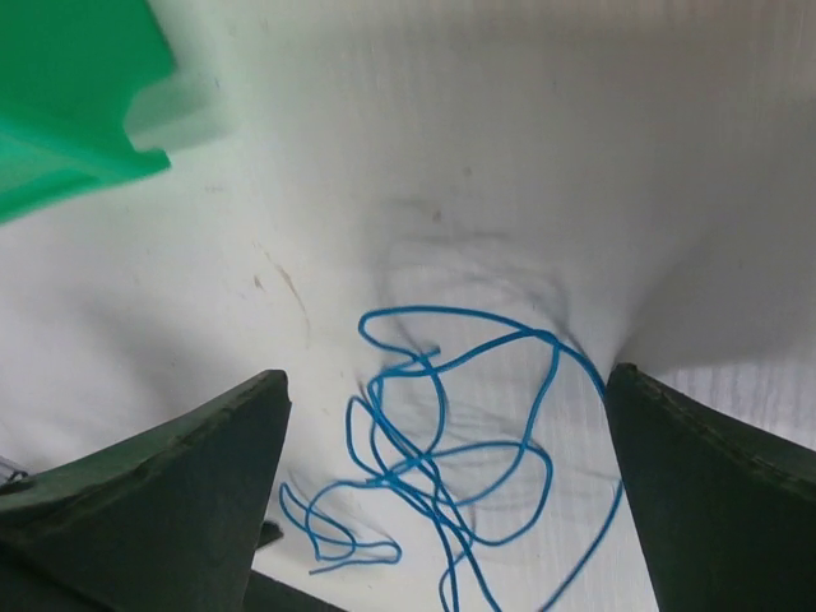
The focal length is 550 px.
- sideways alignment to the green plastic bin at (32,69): 9.4cm to the left
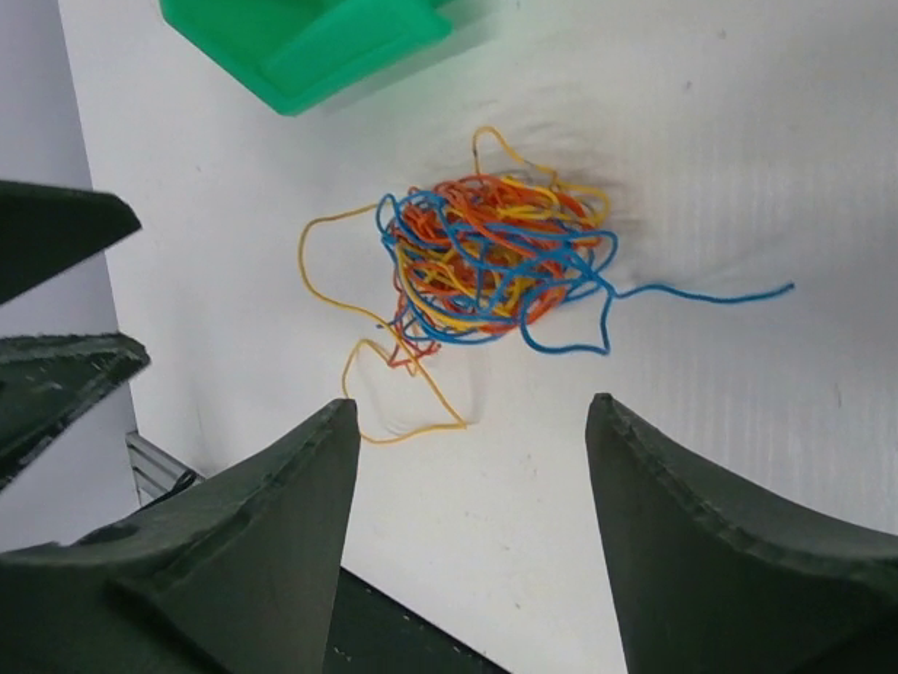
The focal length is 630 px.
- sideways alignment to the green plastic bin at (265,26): 9.6cm to the left
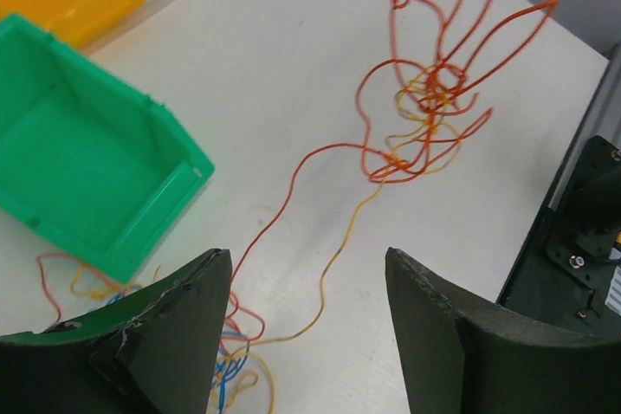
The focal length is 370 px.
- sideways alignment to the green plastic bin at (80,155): 20.4cm to the left
